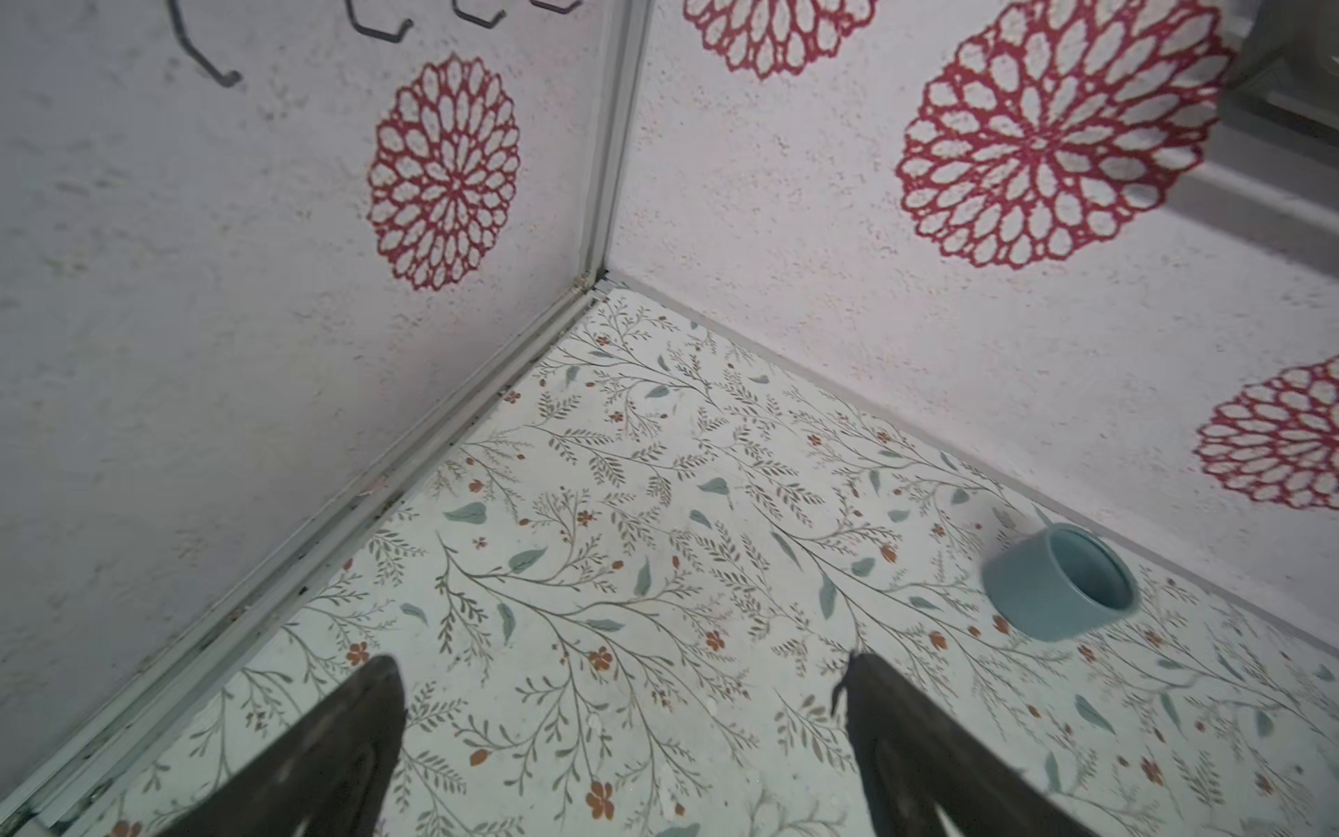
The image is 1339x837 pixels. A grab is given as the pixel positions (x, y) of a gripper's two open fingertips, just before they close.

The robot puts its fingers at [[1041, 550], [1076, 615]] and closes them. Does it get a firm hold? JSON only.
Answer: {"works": false, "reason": "too_narrow"}

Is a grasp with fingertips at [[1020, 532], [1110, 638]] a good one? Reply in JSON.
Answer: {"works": true}

